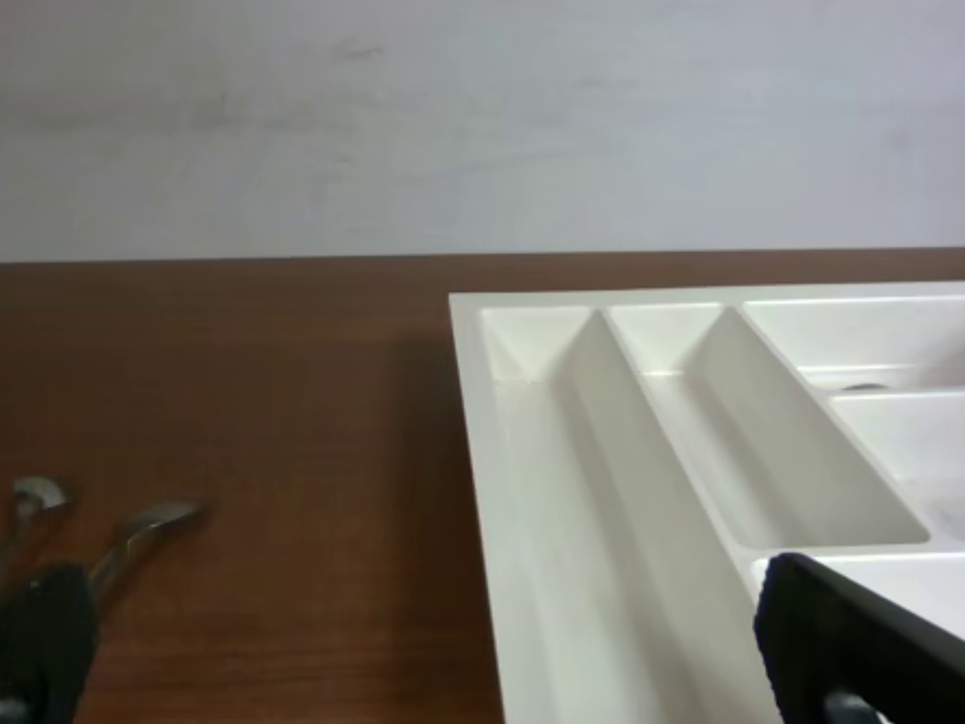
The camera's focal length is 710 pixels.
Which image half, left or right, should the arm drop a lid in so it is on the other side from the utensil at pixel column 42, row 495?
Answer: right
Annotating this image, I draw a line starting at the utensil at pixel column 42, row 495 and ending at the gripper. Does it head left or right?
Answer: right
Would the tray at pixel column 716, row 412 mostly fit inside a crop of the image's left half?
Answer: no
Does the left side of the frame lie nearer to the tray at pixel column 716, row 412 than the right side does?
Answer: no
